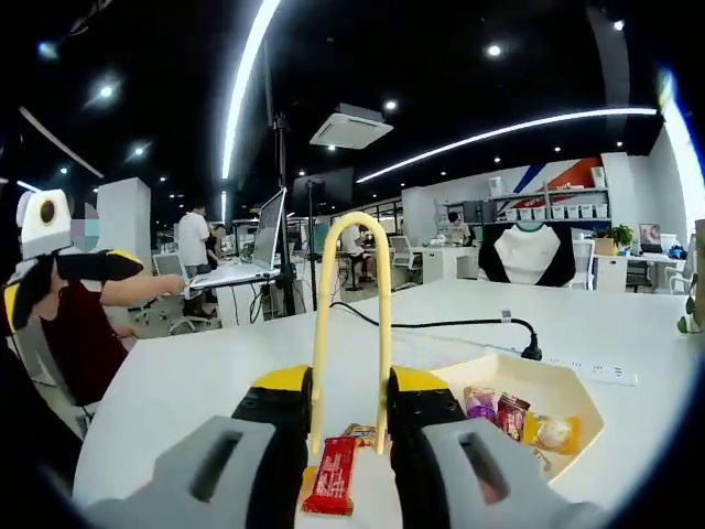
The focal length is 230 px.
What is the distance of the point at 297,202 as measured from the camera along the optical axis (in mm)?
1954

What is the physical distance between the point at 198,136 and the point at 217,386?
3.781 meters

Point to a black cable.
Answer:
[441, 323]

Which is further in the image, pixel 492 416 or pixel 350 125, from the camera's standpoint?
pixel 350 125

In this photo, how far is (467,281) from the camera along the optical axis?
932 millimetres

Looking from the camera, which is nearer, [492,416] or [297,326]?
[492,416]

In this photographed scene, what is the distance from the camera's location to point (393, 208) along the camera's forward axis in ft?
19.560

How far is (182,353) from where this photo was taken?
0.337m

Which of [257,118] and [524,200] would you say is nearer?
[257,118]

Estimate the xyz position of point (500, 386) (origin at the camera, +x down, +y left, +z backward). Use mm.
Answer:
(152, -185, -210)

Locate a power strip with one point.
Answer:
(606, 373)

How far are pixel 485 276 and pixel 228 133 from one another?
305.9 cm

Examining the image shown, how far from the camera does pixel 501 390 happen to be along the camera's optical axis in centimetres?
20.3

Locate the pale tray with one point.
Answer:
[564,392]

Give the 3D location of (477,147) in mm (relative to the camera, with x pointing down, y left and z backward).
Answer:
(-2371, -2603, -3781)

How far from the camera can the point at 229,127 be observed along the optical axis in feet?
7.053

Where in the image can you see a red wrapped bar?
(331,489)

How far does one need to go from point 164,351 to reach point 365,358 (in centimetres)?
40.1

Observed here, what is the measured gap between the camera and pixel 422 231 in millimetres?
5759

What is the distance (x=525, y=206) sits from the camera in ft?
12.164

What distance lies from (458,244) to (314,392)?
14.977 feet
